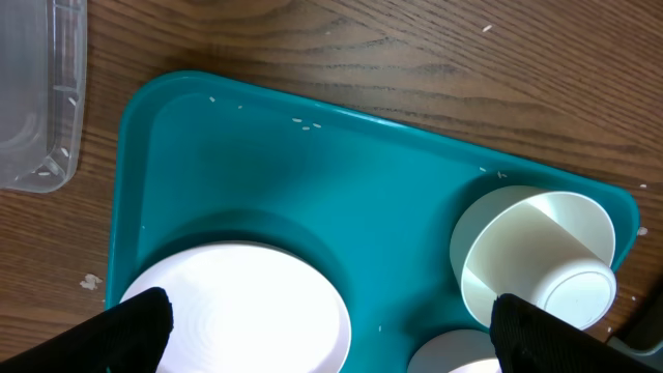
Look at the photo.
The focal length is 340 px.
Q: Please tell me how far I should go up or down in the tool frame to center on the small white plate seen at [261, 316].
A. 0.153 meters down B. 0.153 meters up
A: A.
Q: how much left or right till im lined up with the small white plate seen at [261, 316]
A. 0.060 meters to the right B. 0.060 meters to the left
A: B.
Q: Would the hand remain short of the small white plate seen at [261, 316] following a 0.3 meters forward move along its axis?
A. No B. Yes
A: A.
